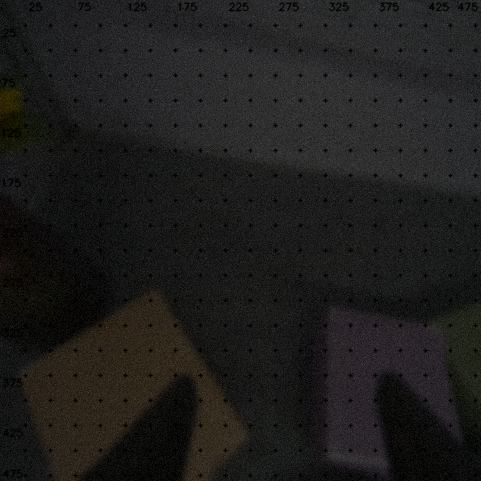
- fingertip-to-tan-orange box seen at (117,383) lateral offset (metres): left: 0.15
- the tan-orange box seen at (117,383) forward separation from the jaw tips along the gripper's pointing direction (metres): 0.10
